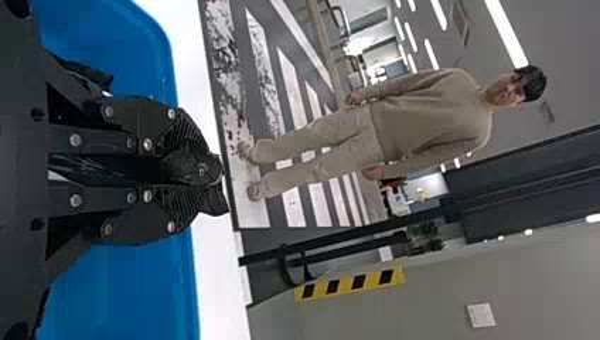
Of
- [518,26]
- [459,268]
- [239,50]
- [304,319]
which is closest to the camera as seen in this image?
[459,268]

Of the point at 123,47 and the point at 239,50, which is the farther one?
the point at 239,50

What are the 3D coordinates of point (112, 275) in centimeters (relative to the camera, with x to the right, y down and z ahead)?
(-15.9, 8.9, 25.2)

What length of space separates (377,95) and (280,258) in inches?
51.40

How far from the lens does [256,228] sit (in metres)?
2.05

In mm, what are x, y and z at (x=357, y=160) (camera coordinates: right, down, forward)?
(315, -47, 1851)

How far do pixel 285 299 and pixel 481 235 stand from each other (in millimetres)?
1308

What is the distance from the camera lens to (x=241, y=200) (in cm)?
196.2

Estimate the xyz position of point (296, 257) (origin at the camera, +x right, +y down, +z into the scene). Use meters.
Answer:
(-0.065, 0.691, 2.398)

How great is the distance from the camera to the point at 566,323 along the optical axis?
1645mm

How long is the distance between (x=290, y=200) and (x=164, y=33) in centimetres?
245.9

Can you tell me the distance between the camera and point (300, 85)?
168.65 inches

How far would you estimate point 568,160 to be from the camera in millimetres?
1221

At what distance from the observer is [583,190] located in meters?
1.19

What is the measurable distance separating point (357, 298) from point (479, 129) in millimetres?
1303

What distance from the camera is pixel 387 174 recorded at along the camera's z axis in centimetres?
177.8

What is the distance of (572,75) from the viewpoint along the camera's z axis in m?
2.92

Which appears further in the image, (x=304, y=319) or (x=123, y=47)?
(x=304, y=319)

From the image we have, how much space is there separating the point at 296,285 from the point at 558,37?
3.37 meters

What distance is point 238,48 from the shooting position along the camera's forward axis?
265.3 centimetres

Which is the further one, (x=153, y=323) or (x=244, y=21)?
(x=244, y=21)

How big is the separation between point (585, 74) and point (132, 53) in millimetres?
3696

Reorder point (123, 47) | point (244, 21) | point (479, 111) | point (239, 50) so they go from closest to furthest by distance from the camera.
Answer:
point (123, 47)
point (479, 111)
point (239, 50)
point (244, 21)
